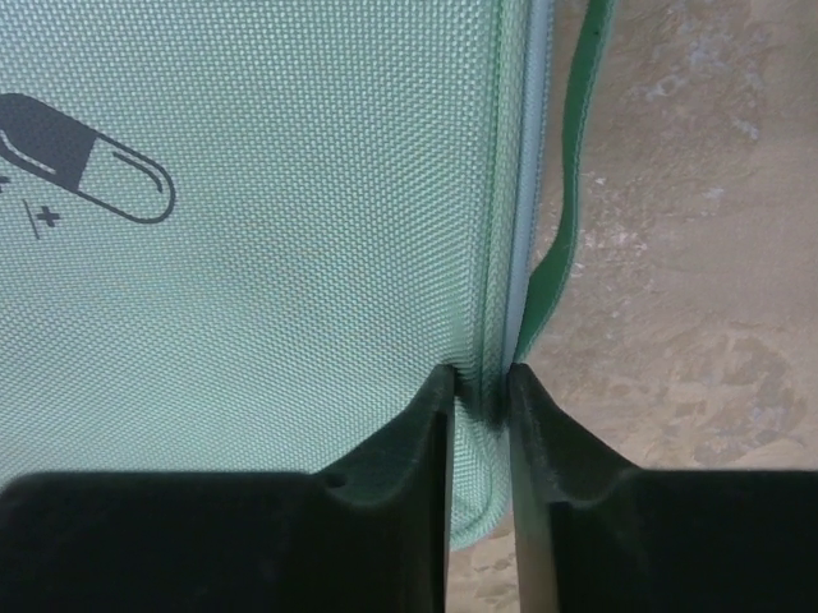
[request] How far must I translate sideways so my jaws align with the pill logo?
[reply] left: 3.9 in
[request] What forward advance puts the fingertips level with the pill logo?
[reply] 1.0 in
